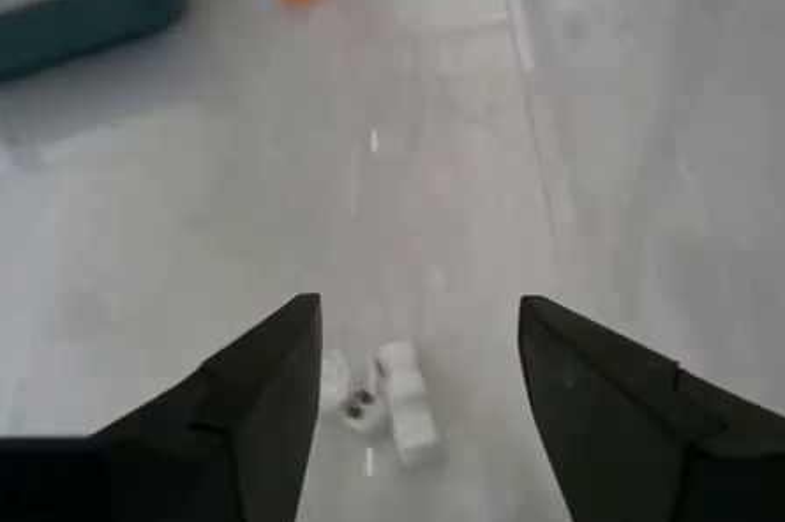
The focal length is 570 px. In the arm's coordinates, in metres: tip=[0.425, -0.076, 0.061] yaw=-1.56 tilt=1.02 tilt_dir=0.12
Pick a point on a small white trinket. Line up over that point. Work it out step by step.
Small white trinket: pixel (397, 401)
Going straight down, the gripper lands at: (446, 421)
Error right in the picture ~ -0.013 m
Error up in the picture ~ 0.004 m
Picture right, in the arm's axes = (cos(yaw), sin(yaw)) = (cos(-1.56), sin(-1.56)) = (0.011, -1.000)
Picture up, in the arm's axes = (-sin(yaw), cos(yaw)) = (1.000, 0.011)
Move = error right * picture right + error up * picture up = -0.013 * (0.011, -1.000) + 0.004 * (1.000, 0.011) = (0.004, 0.013) m
Goal = tip + move = (0.425, -0.076) + (0.004, 0.013) = (0.429, -0.063) m
Distance to move = sqrt(0.004**2 + 0.013**2) = 0.014 m
Lined up already (within 0.02 m)? 0.014 < 0.02, so yes
